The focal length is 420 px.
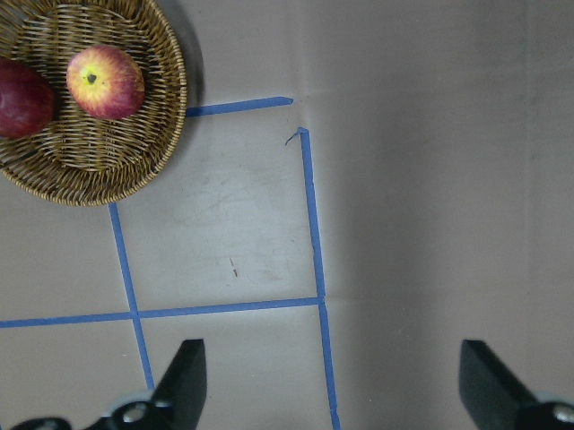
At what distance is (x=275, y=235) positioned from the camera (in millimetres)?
496

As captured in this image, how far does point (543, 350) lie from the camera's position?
511 mm

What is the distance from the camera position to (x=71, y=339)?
55.2 centimetres

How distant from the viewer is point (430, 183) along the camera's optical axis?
0.467 meters

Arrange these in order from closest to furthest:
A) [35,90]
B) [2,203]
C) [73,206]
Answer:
[35,90]
[73,206]
[2,203]

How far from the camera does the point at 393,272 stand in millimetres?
498

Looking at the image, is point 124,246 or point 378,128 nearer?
point 378,128

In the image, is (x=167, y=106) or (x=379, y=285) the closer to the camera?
(x=167, y=106)

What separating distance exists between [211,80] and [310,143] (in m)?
0.128

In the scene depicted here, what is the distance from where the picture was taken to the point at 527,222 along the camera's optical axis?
1.547 ft

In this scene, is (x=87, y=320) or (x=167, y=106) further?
(x=87, y=320)

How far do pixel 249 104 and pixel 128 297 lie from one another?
0.287 meters

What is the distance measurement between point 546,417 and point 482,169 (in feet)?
1.313

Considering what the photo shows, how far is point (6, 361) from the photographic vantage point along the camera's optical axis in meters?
0.567

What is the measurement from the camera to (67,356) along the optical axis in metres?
0.559

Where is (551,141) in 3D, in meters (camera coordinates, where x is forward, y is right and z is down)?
(0.447, 0.274, -0.078)

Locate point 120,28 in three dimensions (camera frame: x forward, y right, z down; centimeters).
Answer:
(44.3, -18.5, -19.9)

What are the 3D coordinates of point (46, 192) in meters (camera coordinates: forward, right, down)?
(0.467, -0.279, -0.026)

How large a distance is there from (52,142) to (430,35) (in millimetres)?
431

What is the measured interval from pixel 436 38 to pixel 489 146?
0.420 feet

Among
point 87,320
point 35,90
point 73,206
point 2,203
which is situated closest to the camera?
point 35,90

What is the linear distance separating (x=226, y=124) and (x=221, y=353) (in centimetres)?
29.1

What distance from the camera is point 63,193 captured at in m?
0.470
